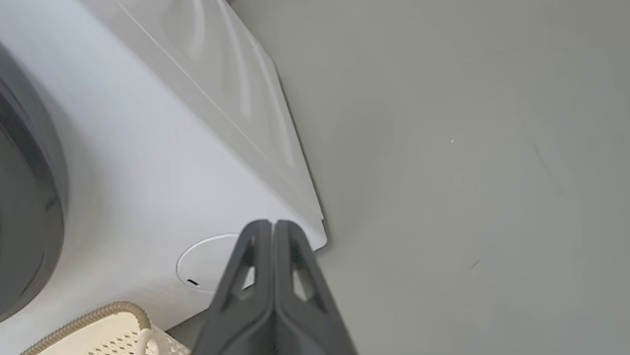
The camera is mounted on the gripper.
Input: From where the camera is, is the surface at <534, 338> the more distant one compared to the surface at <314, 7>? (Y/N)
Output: N
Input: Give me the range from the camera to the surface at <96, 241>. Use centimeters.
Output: 47.1 cm
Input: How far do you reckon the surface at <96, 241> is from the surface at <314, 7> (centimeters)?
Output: 56.3 cm
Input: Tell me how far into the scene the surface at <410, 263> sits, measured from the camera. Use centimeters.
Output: 53.4 cm
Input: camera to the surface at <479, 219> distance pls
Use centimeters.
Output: 52.4 cm
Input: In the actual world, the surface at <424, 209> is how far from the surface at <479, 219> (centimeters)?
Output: 5.9 cm
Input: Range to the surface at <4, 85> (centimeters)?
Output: 31.3 cm
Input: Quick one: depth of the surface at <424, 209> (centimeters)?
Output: 56.0 cm
